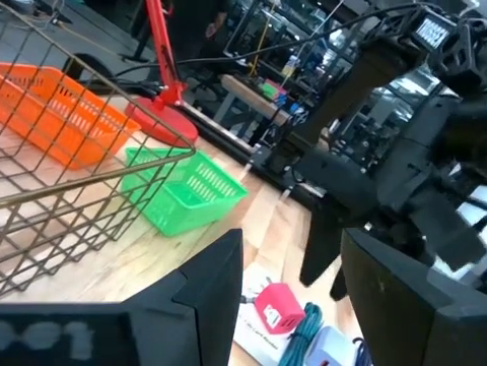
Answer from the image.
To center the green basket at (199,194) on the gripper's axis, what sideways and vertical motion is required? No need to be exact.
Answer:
11 cm to the left, 13 cm down
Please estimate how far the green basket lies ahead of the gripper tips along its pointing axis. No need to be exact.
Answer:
38 cm
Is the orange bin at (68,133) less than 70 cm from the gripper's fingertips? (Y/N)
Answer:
Y
